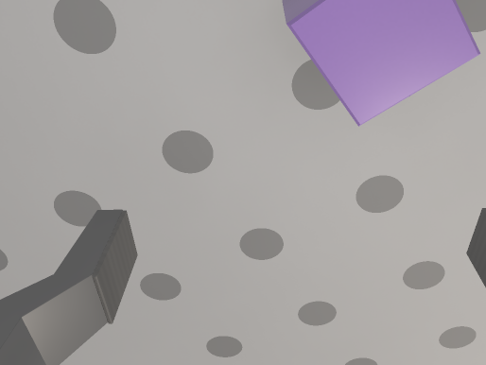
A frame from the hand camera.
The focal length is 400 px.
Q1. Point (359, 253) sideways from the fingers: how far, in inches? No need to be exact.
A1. Roughly 1 inch right for point (359, 253).

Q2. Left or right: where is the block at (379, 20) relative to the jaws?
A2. Confirmed: right.

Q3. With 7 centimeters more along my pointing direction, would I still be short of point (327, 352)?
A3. No.

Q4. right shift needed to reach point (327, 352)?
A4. Yes.

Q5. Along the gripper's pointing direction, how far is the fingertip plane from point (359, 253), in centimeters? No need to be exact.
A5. Estimated 3 centimeters.

